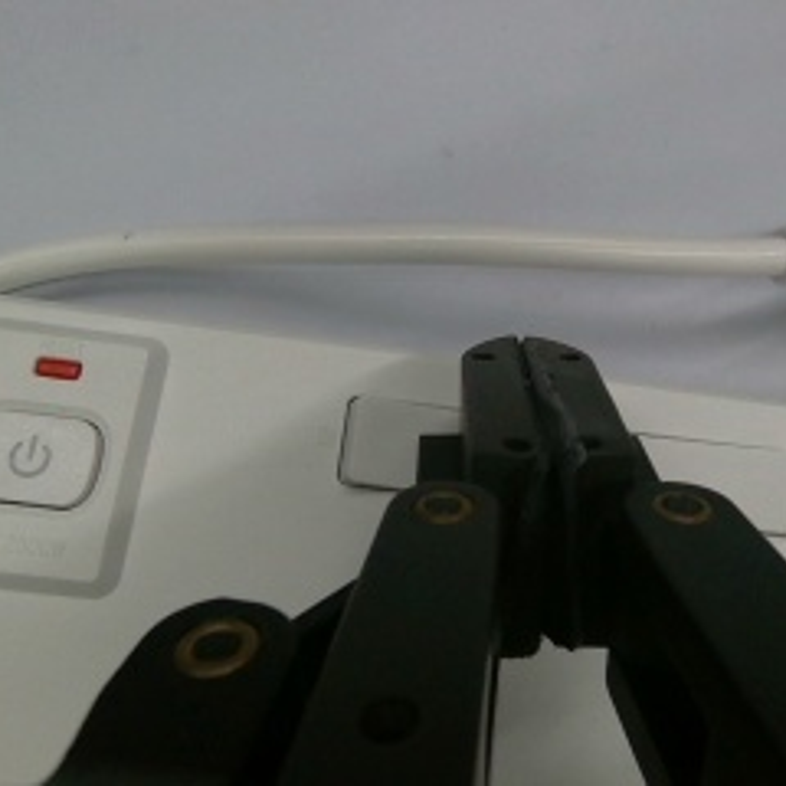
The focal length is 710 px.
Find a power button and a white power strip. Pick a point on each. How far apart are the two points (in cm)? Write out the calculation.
Power button: pixel (31, 453), depth: about 10.2 cm
White power strip: pixel (194, 447), depth: about 10.7 cm
Difference in the image plane: about 2.2 cm
Depth difference = 10.7 - 10.2 = 0.5 cm
Total distance = sqrt(difference in the image plane^2 + depth difference^2) = sqrt(2.2^2 + 0.5^2) = 2.3 cm
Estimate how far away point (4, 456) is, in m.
0.102
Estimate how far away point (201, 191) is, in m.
0.144
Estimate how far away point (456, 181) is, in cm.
15.1
